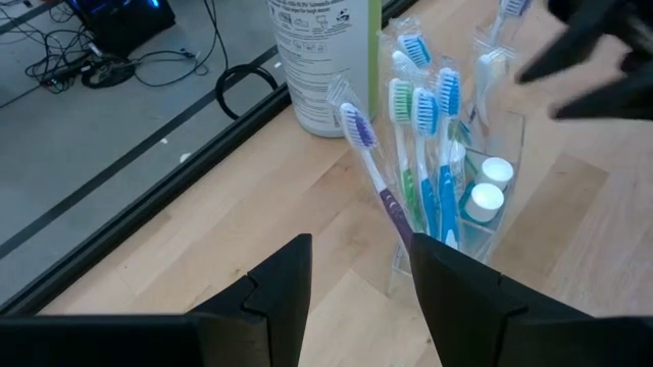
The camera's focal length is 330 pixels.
If I flick the handle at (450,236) sideways toward whichever left-or-right border of the image is farthest, does it go left or right?
A) left
B) right
A
Suppose the robot wants the handle to leave its view as fast as possible. Should it rotate the camera right or left?
A) right
B) left
B
